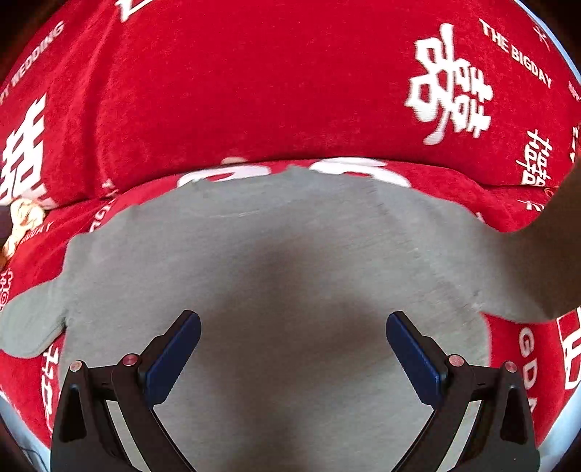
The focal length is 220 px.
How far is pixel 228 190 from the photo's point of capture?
0.272 meters

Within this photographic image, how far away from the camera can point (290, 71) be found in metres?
0.204

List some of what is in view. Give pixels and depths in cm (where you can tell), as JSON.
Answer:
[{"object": "red sofa seat", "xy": [527, 359]}, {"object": "grey knit sweater", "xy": [291, 261], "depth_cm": 19.5}]

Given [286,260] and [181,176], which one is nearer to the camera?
[286,260]

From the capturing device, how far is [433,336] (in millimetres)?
139

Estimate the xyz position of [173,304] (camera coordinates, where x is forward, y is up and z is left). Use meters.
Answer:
(0.170, -0.049, 0.103)

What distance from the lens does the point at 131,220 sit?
0.242 metres

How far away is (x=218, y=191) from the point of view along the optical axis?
10.72 inches

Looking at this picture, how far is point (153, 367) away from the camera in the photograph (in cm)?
6.1

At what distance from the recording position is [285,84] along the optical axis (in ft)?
0.705

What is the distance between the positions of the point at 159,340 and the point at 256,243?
0.466 feet

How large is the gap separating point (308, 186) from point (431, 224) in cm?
14.9

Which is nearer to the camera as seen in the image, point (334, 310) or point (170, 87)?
point (334, 310)

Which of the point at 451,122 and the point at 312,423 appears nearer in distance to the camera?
the point at 312,423

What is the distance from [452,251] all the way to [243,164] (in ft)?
1.002

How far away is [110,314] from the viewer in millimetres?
159

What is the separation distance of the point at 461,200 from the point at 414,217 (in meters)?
0.139

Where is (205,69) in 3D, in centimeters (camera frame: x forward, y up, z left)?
(19.1, 21.6, 10.5)
